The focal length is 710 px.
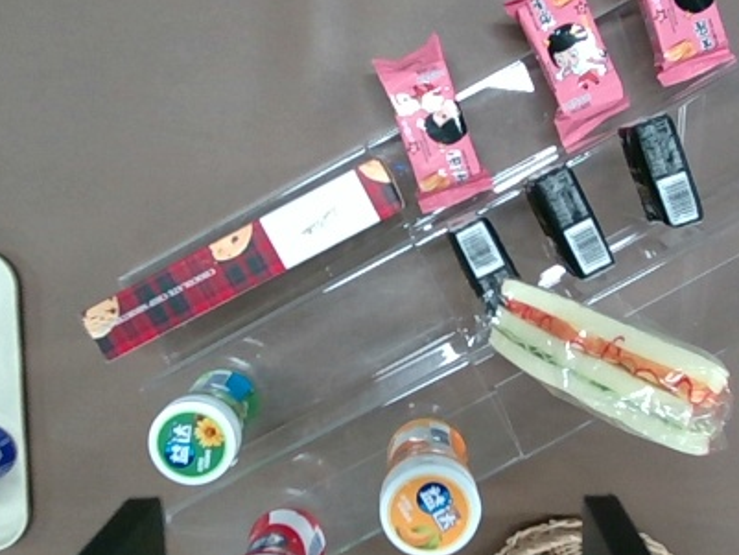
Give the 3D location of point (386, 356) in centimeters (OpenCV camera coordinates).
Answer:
(1.5, 6.8, 61.4)

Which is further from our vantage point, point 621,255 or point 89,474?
point 89,474

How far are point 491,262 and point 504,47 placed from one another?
21.9 cm

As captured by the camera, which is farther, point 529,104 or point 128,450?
point 128,450

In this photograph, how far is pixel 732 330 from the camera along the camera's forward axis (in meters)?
0.59

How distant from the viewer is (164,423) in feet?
1.50

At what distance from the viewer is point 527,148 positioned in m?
0.58

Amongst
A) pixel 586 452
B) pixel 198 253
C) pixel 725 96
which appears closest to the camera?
pixel 198 253

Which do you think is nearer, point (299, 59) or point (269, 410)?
point (299, 59)

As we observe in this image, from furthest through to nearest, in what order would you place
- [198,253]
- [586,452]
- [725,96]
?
1. [586,452]
2. [725,96]
3. [198,253]

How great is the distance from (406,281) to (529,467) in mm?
198

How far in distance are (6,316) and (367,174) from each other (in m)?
0.35

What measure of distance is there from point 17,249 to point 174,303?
0.20m

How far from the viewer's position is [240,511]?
64.0cm

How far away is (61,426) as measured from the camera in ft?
2.10

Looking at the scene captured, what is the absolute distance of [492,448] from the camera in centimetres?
61.8

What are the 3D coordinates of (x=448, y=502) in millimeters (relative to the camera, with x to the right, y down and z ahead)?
(44, 122, 386)

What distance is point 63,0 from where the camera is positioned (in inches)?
23.41

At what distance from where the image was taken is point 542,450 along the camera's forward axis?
0.62 meters

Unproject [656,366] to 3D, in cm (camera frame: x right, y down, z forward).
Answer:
(15.1, 4.7, 36.4)

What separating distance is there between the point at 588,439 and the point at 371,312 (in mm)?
221

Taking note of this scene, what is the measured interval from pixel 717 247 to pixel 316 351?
355mm

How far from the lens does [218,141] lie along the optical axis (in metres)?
0.60
